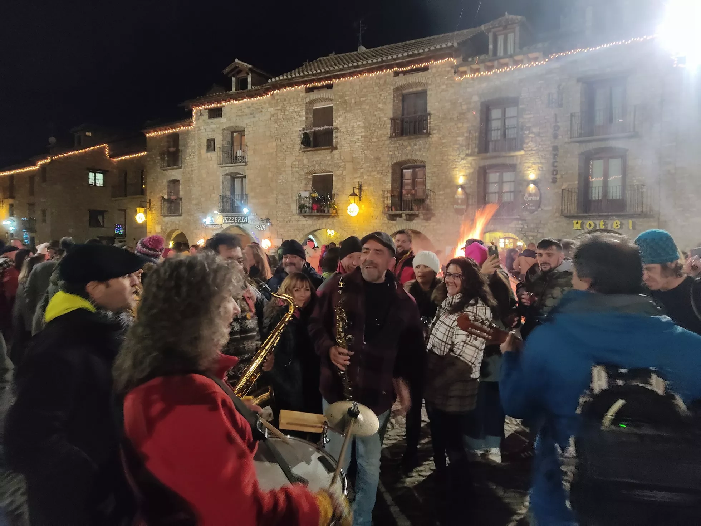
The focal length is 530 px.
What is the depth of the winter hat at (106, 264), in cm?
172.0
